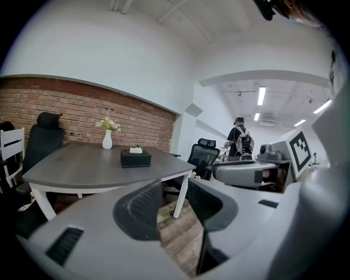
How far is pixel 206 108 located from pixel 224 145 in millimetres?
3118

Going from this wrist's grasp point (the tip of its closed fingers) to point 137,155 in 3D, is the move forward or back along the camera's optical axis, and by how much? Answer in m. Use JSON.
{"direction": "forward", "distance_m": 0.422}

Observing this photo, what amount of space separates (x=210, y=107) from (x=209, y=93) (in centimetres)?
41.3

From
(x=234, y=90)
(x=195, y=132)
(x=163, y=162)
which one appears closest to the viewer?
(x=163, y=162)

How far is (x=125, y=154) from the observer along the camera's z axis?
0.483 m

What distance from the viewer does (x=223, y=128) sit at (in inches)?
130.87

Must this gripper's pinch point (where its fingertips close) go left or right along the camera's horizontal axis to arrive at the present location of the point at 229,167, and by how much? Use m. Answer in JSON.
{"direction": "right", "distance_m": 0.083}

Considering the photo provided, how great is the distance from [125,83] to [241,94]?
3.746 m

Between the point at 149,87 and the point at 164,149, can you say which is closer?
the point at 149,87

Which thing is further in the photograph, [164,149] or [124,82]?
[164,149]

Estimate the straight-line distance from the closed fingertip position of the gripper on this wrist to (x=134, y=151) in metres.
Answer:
0.550

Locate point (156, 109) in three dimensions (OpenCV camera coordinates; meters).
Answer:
(-0.310, -0.494, 1.280)

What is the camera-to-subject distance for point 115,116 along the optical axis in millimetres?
893

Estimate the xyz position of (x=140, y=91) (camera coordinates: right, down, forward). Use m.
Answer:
(-0.444, -0.633, 0.931)

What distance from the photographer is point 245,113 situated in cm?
401.6

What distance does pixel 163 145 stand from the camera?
149.1 centimetres

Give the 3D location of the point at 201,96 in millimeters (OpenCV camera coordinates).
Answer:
(521, -874, 1484)

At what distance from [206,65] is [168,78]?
90.7 cm

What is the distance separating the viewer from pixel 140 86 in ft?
2.992

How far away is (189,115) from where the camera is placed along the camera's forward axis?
156.0 centimetres

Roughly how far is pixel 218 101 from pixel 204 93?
158.6 cm

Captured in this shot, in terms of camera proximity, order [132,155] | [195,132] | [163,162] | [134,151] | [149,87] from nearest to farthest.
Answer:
1. [132,155]
2. [134,151]
3. [163,162]
4. [149,87]
5. [195,132]

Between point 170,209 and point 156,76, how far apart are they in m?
1.921

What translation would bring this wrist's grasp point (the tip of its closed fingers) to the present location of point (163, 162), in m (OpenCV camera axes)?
(-0.115, 0.160, 0.644)

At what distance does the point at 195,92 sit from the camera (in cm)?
135.5

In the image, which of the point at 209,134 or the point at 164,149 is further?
the point at 209,134

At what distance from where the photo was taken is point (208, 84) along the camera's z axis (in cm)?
143.2
